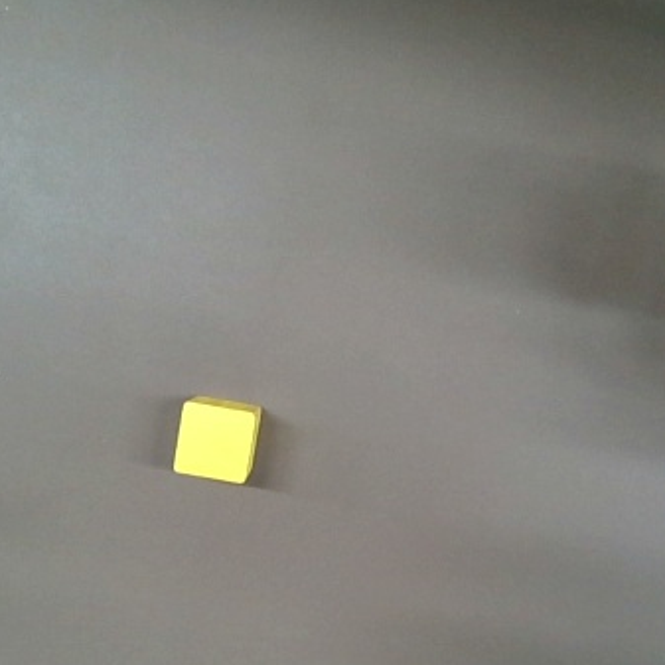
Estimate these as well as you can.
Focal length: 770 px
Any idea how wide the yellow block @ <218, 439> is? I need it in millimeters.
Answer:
Around 52 millimeters
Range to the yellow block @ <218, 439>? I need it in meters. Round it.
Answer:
Around 0.51 meters
